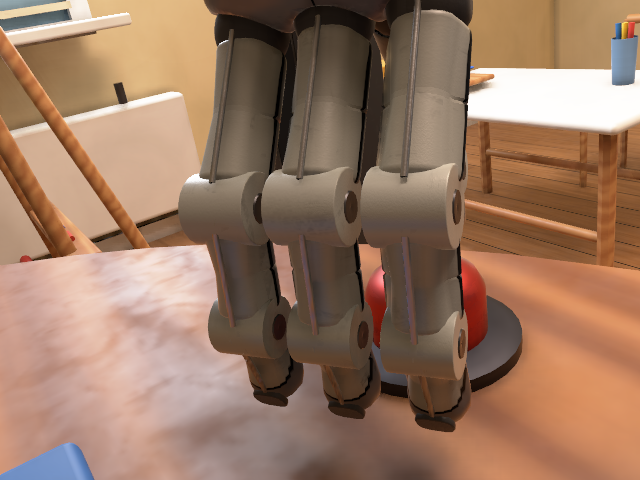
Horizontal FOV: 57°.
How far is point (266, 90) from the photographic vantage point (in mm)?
191

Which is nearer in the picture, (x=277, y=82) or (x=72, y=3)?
(x=277, y=82)

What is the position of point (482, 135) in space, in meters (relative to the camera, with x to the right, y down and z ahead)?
(0.664, -0.427, 2.423)

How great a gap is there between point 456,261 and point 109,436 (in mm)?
166

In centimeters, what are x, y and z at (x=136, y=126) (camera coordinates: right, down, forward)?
(-74.0, -45.8, 239.1)

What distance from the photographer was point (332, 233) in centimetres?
16.4

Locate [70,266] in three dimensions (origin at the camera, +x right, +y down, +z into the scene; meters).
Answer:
(-0.180, 0.019, 0.429)

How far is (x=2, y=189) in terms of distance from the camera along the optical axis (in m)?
2.177

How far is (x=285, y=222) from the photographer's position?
0.552 ft

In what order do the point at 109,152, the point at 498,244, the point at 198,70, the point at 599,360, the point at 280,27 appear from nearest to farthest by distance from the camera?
the point at 280,27
the point at 599,360
the point at 498,244
the point at 109,152
the point at 198,70

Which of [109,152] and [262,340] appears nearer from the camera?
[262,340]

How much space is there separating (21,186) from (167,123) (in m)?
1.128

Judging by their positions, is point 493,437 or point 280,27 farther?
point 493,437

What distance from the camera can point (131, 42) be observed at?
2.426 m

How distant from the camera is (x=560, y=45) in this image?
151.45 inches

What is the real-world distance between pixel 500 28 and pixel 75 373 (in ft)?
12.287

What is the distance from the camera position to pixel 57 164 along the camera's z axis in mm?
2261

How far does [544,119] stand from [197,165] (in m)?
1.523

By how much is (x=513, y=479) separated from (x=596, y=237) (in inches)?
60.93

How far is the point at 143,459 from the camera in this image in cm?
22.8

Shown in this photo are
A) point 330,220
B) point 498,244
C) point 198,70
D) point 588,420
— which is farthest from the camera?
point 198,70

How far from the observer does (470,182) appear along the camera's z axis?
2678 mm

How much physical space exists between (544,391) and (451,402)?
0.063m
